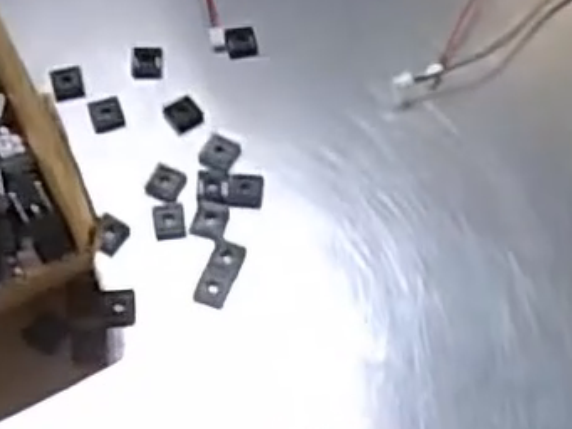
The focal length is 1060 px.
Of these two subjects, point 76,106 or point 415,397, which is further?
point 76,106

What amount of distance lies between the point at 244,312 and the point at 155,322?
3.3cm

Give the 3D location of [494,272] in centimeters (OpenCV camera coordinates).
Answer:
(7.8, 2.2, 40.3)

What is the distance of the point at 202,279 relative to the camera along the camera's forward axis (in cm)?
39.7

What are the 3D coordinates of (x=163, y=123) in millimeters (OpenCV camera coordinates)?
(-50, -37, 433)

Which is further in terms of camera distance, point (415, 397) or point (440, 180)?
point (440, 180)

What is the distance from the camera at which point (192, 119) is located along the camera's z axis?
17.07 inches

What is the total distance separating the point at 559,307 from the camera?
39.5cm

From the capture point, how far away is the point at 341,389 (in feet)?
1.254

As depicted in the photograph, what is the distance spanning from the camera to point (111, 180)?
0.415 meters

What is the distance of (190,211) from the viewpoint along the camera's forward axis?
412 millimetres

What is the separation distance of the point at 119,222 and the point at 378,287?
0.334 feet

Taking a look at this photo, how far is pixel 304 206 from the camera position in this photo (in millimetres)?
416

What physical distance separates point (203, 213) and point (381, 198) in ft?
0.230

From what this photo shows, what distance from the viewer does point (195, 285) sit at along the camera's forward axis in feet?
1.303

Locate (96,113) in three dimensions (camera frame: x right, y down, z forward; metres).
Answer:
(-0.078, -0.042, 0.431)

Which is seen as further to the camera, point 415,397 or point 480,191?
point 480,191

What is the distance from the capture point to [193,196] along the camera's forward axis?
0.415 meters

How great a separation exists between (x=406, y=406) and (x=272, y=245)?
0.078 meters

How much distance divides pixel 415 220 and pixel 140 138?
115 mm

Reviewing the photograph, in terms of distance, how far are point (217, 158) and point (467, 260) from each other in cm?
10.6
